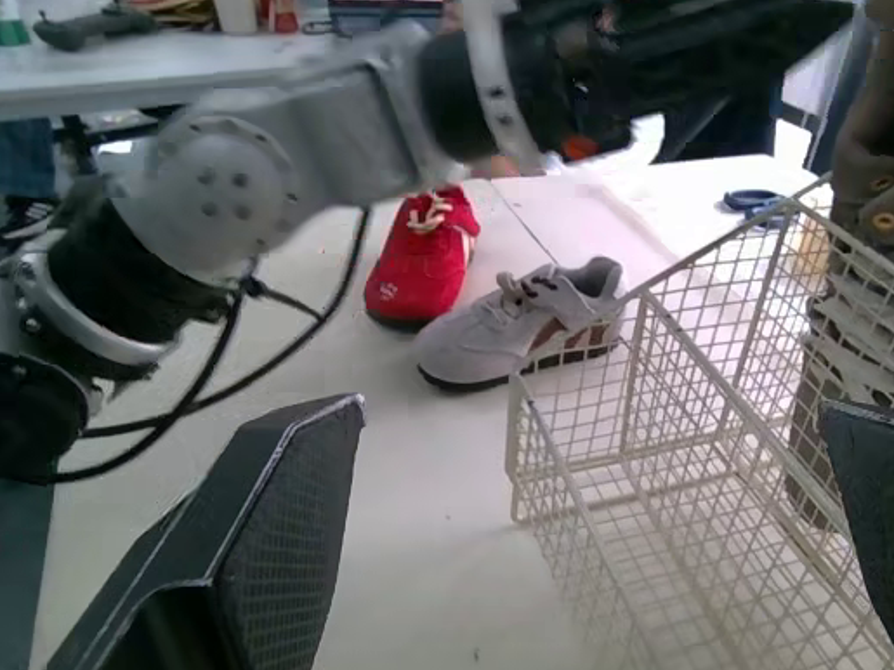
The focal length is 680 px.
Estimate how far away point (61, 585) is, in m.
0.328
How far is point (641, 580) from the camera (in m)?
0.358
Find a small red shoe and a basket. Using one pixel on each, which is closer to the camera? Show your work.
Small red shoe: at (417, 278), depth ≈ 51.3 cm
Basket: at (723, 601), depth ≈ 35.1 cm
Comparison: 35.1 < 51.3
Closer to the camera: basket
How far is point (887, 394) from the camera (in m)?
0.284
